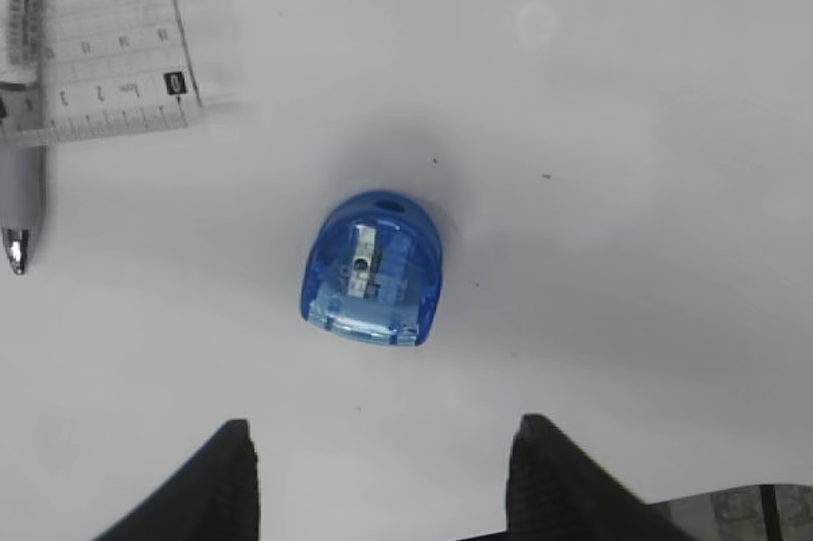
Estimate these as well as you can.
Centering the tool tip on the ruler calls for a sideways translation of 0.060 meters left.
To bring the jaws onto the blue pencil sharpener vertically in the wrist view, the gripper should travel 0.006 meters up.
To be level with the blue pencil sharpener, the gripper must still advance 0.056 meters.
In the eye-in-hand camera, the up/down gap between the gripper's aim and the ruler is 0.060 meters up.
